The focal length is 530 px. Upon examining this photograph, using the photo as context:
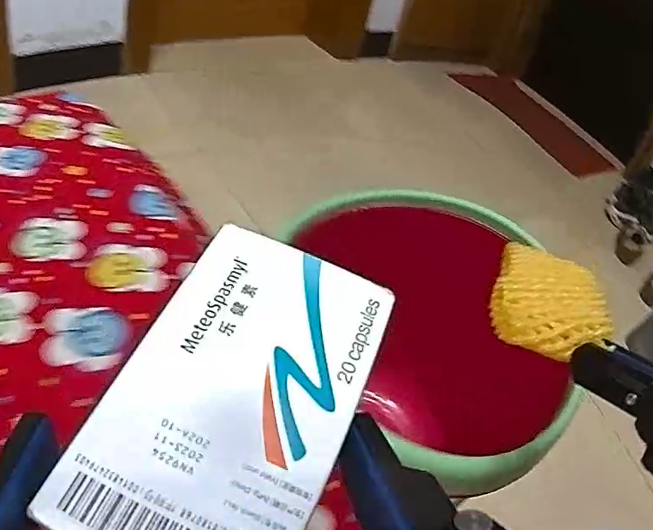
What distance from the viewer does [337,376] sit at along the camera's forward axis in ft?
0.367

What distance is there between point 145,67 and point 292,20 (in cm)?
75.0

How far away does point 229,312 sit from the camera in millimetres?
114

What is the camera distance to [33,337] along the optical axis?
214 mm

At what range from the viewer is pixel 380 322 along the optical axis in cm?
12.3

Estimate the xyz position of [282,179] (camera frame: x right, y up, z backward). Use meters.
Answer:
(-0.107, 0.215, -1.320)

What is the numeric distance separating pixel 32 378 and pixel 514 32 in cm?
270.0

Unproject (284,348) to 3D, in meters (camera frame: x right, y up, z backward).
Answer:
(-0.009, -0.018, -0.112)

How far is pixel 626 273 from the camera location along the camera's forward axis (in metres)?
1.498

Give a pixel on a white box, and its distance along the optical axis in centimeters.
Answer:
[219, 420], 9.8 centimeters

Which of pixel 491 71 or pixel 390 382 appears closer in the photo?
pixel 390 382

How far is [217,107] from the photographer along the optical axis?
1497 millimetres

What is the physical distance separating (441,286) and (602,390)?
0.925 feet

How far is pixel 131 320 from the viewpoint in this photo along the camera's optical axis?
0.238m

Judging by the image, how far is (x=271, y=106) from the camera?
1.579 metres

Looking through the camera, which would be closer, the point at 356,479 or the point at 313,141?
the point at 356,479

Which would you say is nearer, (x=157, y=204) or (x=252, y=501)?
(x=252, y=501)

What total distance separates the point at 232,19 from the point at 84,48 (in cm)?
66.9
